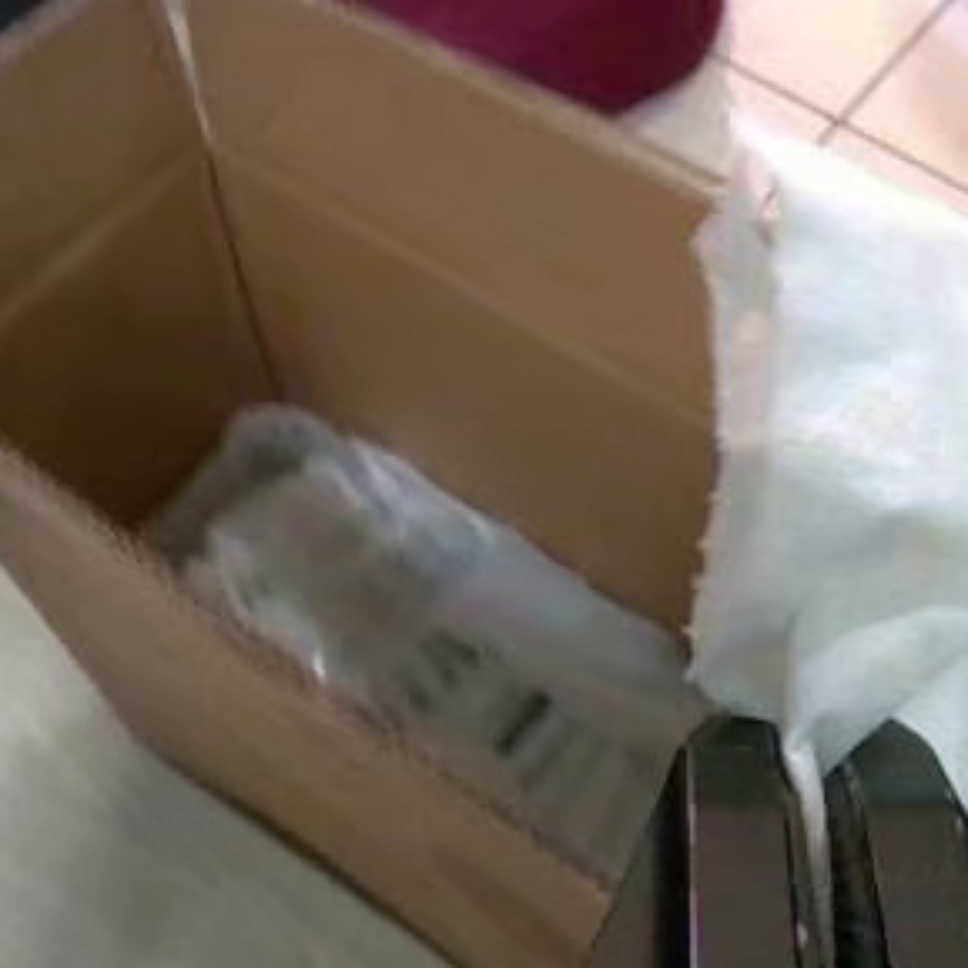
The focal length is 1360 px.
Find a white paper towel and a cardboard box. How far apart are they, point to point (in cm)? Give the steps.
White paper towel: pixel (872, 494), depth: about 9.2 cm
Cardboard box: pixel (85, 252), depth: about 52.7 cm
Offset in the image plane: about 26.8 cm
Depth offset = 52.7 - 9.2 = 43.5 cm
Straight-line distance = sqrt(offset in the image plane^2 + depth offset^2) = sqrt(26.8^2 + 43.5^2) = 51.1 cm
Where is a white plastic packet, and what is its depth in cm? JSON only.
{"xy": [470, 644], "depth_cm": 61.9}
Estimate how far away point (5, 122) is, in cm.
46.5
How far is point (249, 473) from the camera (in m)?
0.676
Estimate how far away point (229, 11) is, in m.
0.489
